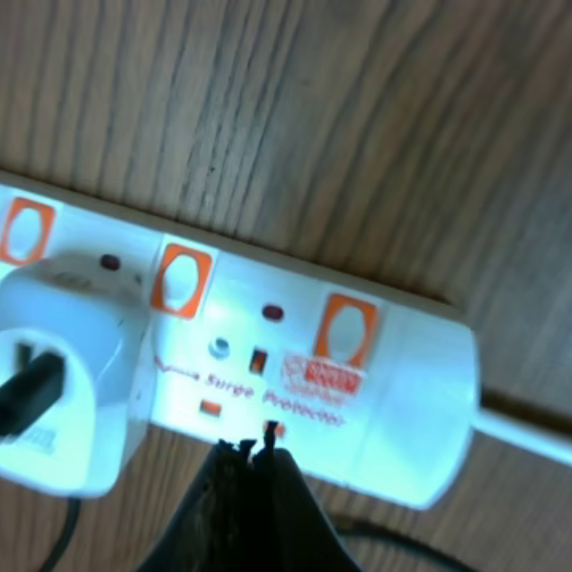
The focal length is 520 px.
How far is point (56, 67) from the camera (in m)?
0.178
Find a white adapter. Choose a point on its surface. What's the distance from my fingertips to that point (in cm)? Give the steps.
Where the fingertips would meet: at (261, 473), depth: about 9.5 cm
White adapter: at (67, 310), depth: about 14.0 cm
Ahead = object depth - fingertip depth = 14.0 - 9.5 = 4.5 cm
Right of the fingertips: about -5.3 cm
Down from the fingertips: about -2.8 cm
Distance = sqrt(ahead^2 + right^2 + down^2) = sqrt(4.5^2 + (-5.3)^2 + (-2.8)^2) = 7.5 cm
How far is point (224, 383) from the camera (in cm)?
17.5
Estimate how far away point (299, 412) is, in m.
0.174
